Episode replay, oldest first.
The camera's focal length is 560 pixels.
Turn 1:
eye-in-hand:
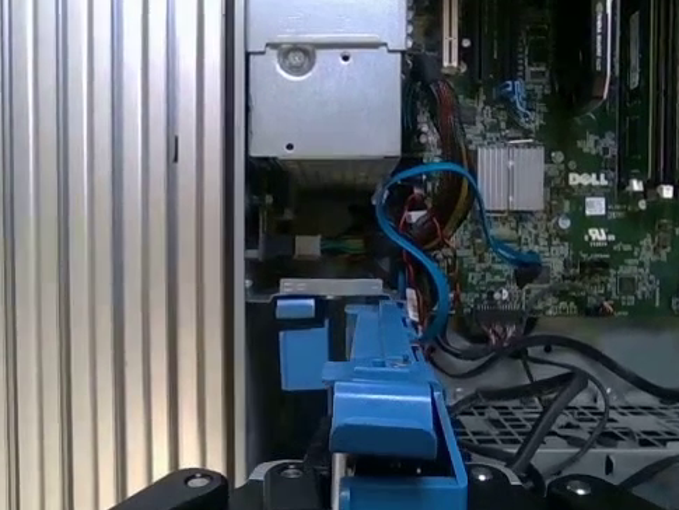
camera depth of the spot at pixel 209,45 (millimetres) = 392
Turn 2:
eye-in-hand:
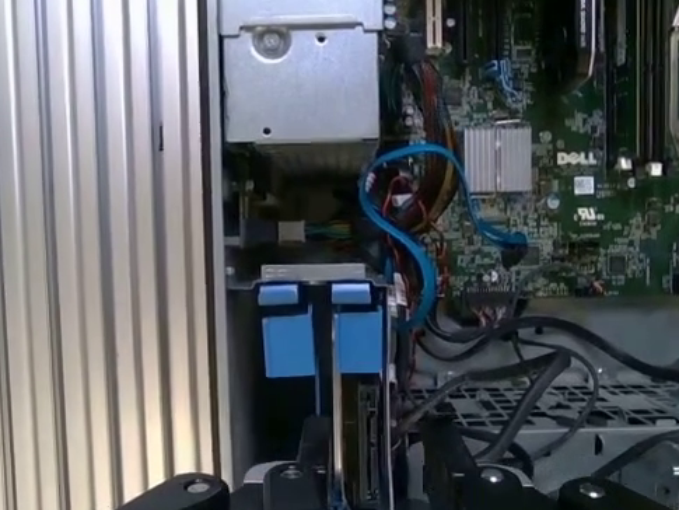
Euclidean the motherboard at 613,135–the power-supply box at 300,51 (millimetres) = 237
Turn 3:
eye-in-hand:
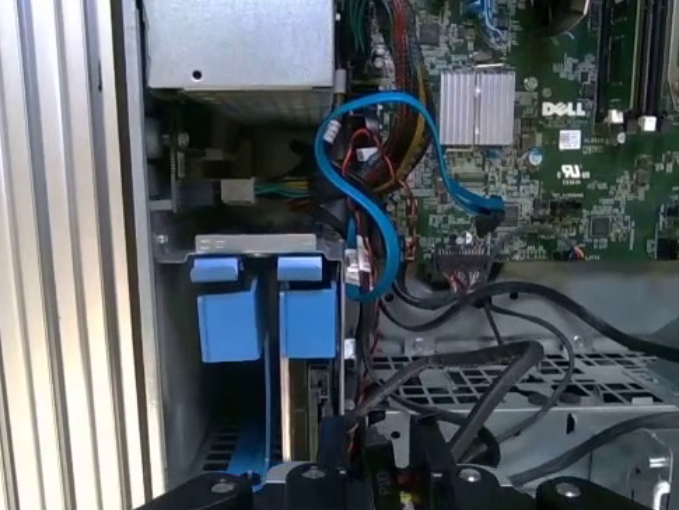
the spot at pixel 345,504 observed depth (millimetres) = 97
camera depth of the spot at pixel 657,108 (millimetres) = 323
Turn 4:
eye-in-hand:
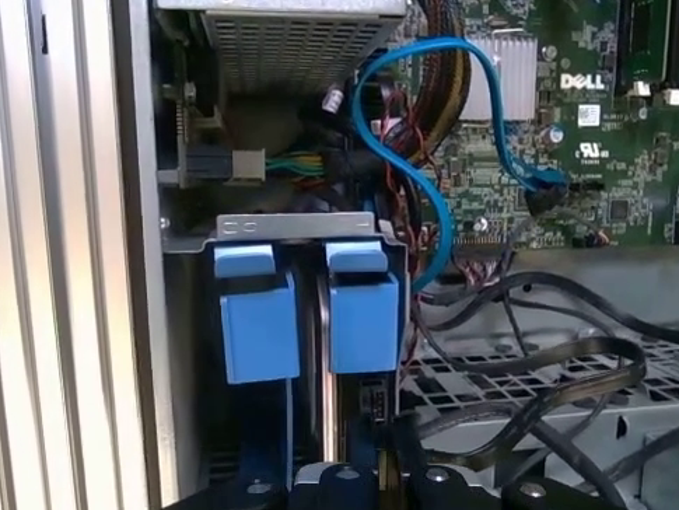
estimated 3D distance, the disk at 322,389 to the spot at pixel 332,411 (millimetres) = 8
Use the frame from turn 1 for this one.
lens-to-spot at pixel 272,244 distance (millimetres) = 254
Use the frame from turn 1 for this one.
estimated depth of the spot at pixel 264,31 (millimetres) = 225
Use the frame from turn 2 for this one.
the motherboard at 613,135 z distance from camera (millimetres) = 360
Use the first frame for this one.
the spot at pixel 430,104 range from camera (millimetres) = 311
